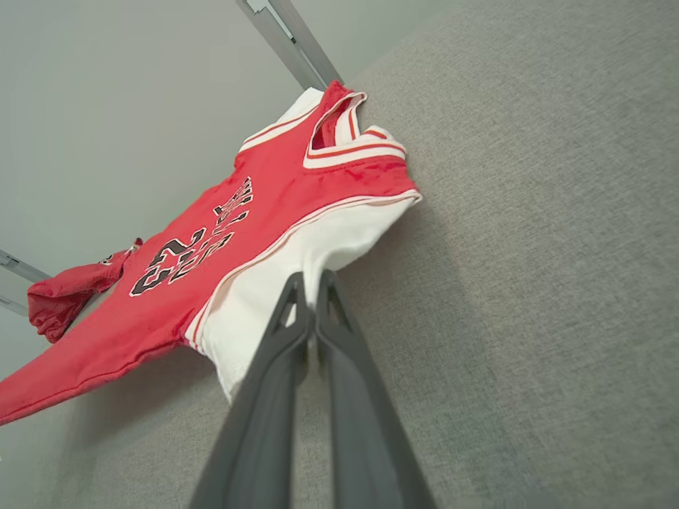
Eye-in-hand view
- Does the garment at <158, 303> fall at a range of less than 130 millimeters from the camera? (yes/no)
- No.
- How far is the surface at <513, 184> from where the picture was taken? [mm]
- 196 millimeters.
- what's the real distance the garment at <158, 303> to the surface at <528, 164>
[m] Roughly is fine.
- 0.25 meters.
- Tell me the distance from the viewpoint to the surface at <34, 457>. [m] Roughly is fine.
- 0.35 meters.
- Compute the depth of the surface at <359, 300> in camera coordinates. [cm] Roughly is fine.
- 21 centimeters.
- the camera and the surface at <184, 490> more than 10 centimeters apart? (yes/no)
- Yes.
